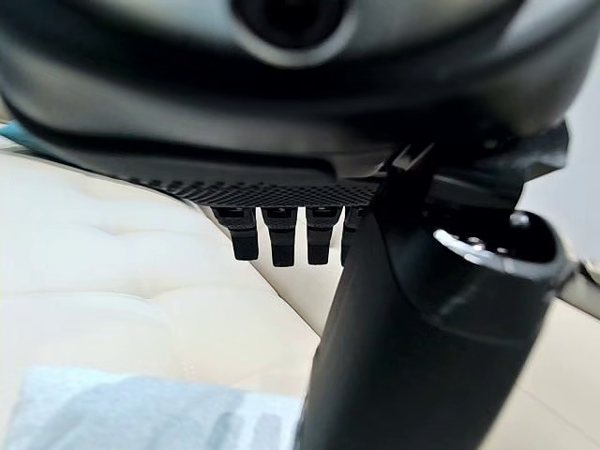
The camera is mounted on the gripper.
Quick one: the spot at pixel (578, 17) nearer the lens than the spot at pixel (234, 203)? yes
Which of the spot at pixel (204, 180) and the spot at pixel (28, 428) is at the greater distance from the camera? the spot at pixel (28, 428)
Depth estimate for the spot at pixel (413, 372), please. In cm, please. 6.5 centimeters
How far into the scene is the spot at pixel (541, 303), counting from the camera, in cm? 5.6 centimeters
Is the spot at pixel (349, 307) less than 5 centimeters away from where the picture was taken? no
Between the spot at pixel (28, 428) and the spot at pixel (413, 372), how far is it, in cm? 20.7 centimeters
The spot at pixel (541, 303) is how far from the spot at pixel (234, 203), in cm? 8.3 centimeters
